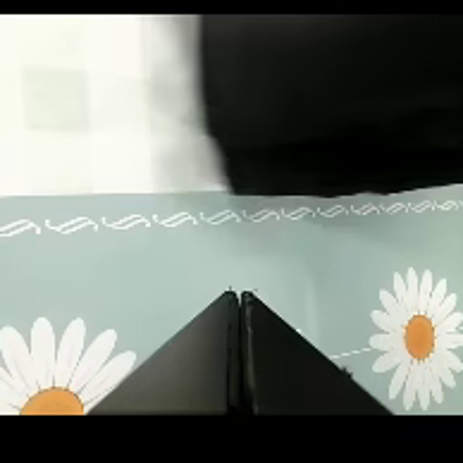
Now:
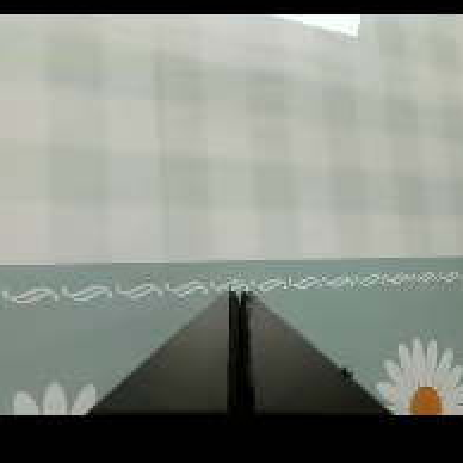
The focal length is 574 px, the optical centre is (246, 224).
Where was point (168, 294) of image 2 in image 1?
[156, 225]
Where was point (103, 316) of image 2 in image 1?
[90, 249]
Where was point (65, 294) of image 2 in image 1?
[49, 227]
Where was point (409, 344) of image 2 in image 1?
[404, 275]
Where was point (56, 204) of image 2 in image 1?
[34, 132]
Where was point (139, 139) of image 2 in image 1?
[121, 62]
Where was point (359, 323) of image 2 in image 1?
[353, 253]
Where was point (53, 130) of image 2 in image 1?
[28, 52]
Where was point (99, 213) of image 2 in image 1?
[81, 142]
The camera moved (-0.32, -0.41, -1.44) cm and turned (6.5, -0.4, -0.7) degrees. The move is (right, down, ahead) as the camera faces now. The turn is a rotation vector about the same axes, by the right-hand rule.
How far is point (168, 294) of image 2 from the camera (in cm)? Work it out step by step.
In image 1: (156, 225)
Lens distortion: small
Without the rotation = (156, 225) rotated by (-6.5, 0.4, 0.7) degrees = (159, 289)
Disparity in x = 159 - 168 = -9 px, too small to triangulate
Depth: about 38.6 cm
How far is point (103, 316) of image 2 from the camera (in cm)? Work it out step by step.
In image 1: (90, 249)
Lens distortion: small
Without the rotation = (90, 249) rotated by (-6.5, 0.4, 0.7) degrees = (92, 313)
Disparity in x = 92 - 103 = -11 px
Pixels from centre = 92 - 246 = -154 px
Depth = (focal length * move right - pixels from centre * move ahead) / disparity = (574 * (-0.32) - (-154) * (-1.44)) / (-11) = (-183.68 - 221.76) / (-11) = -405.44 / (-11) = 36.9 cm
